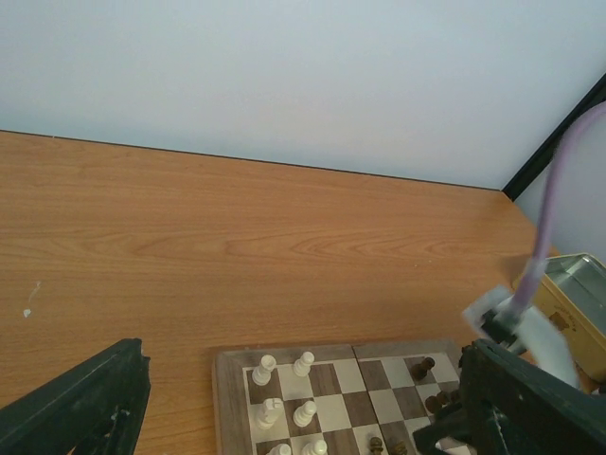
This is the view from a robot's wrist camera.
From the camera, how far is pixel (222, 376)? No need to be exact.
Around 33 cm
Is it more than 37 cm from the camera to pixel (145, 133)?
Yes
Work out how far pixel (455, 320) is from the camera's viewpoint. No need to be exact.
Around 51 cm
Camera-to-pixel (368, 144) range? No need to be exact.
Around 71 cm
